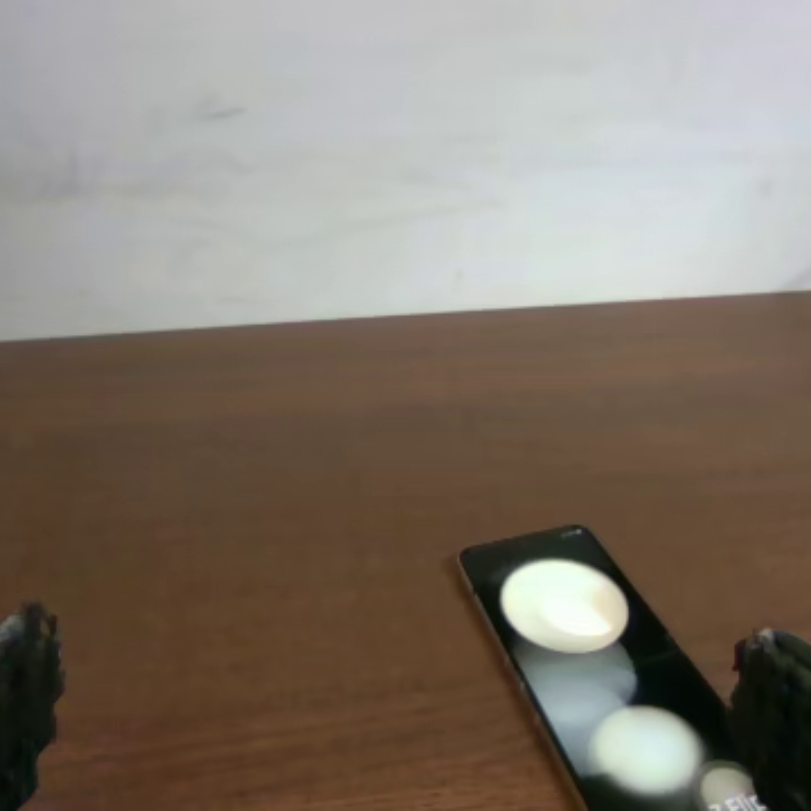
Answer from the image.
To line the gripper up with the phone, it should move 8cm to the right and 16cm down.
In the gripper's forward direction, the gap from the tips to the phone measures 13cm.
